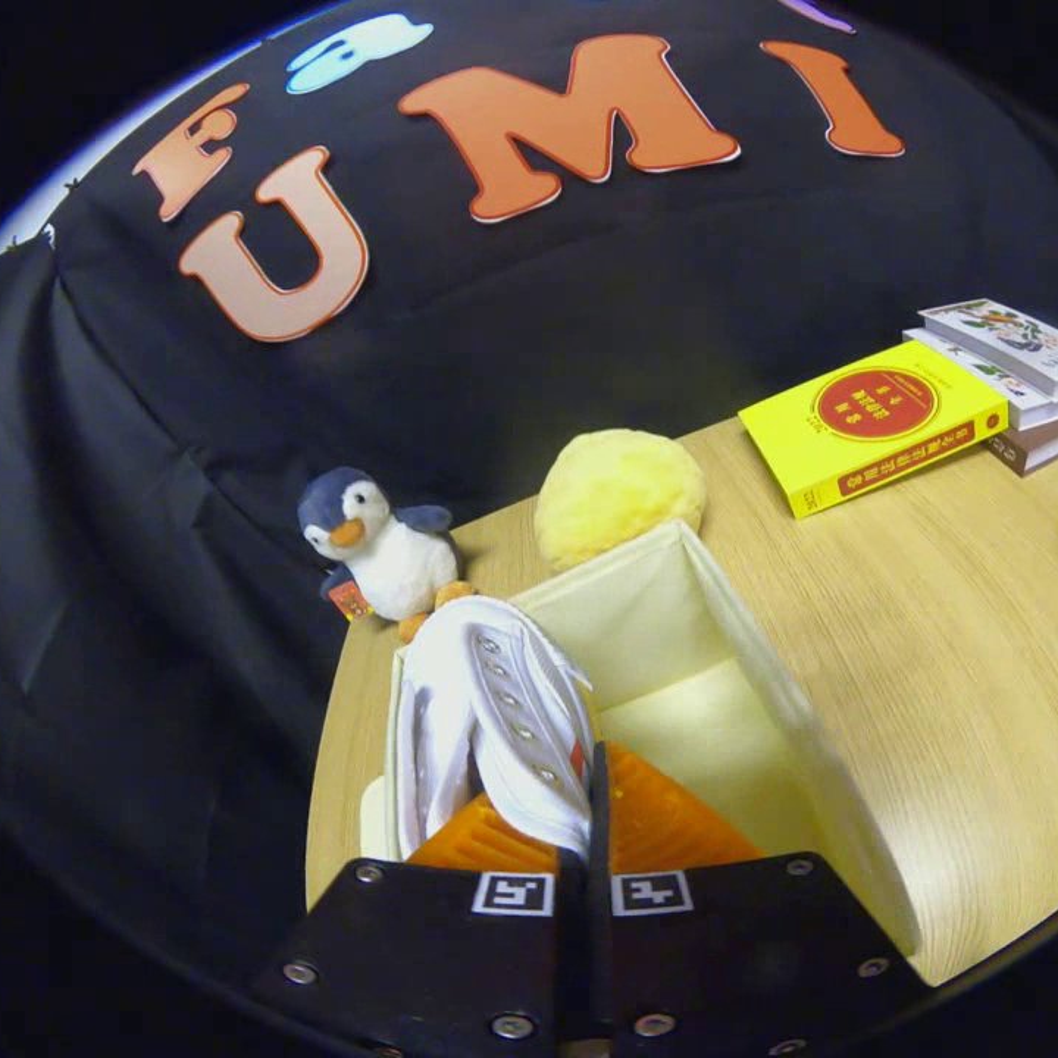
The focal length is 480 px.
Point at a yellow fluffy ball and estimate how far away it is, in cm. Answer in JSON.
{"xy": [616, 492], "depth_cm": 39.9}
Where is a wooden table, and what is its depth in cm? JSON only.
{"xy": [948, 617], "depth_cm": 28.8}
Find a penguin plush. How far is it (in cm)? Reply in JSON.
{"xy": [381, 553], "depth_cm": 49.2}
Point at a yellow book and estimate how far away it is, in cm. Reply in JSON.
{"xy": [875, 423], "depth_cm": 39.3}
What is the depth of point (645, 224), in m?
0.46
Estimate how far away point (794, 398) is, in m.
0.48
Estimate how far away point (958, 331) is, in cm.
37.8
